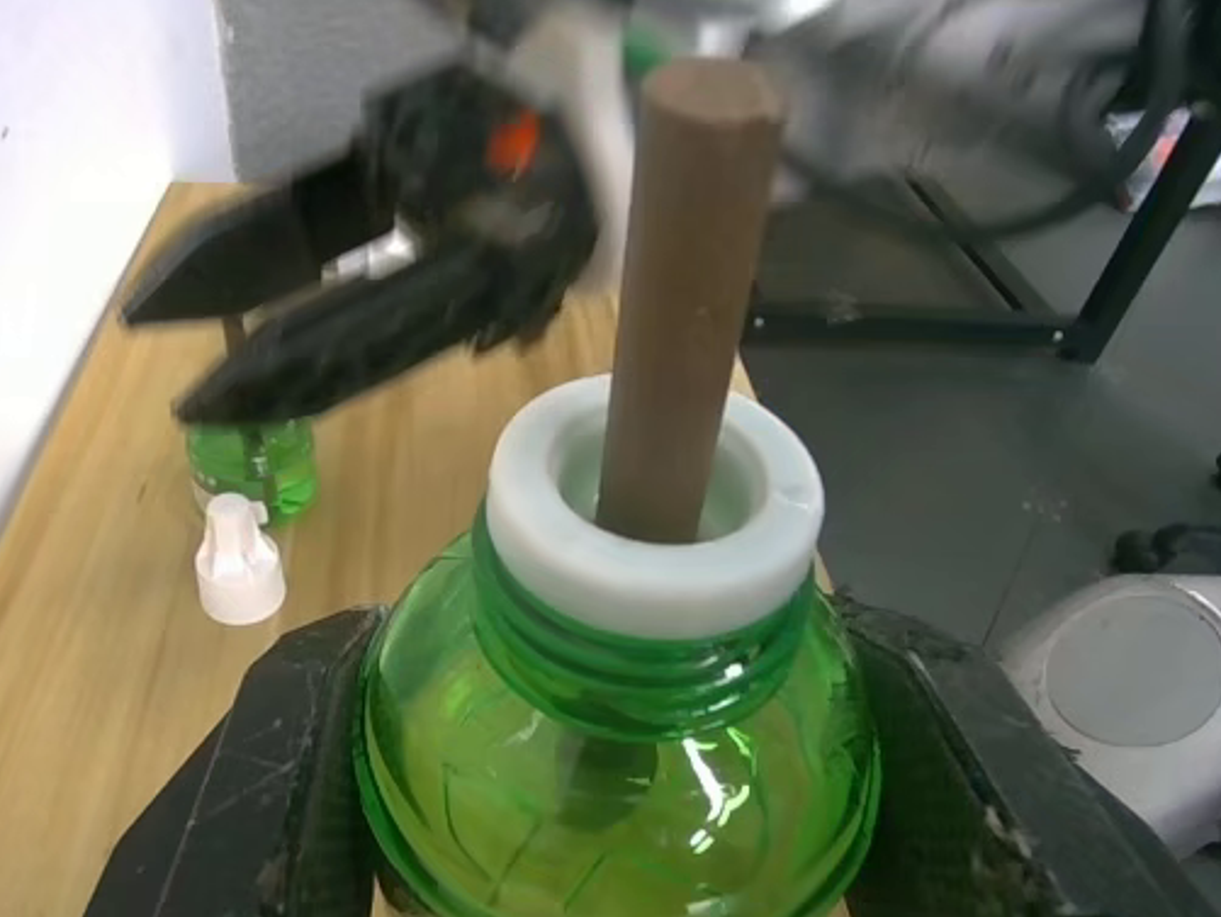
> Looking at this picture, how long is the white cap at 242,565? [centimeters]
I make the white cap at 242,565 about 4.0 centimeters.
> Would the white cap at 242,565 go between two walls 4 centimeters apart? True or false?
true
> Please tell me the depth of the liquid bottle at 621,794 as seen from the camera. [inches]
I'd say 2.7 inches.
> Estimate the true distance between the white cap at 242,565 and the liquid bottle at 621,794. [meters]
My estimate is 0.238 meters.
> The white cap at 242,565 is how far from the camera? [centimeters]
Close to 28.9 centimeters.
